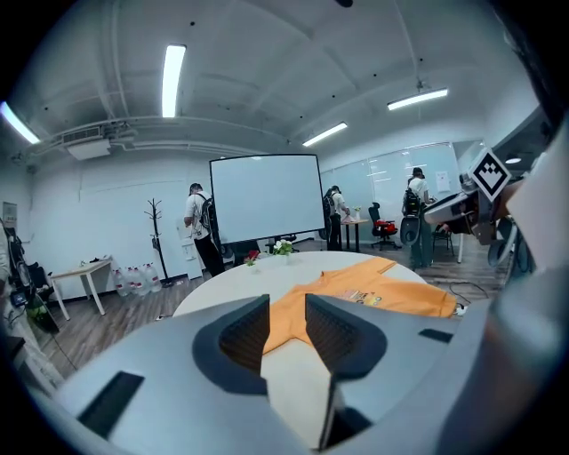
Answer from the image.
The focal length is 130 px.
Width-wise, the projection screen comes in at 118 cm.
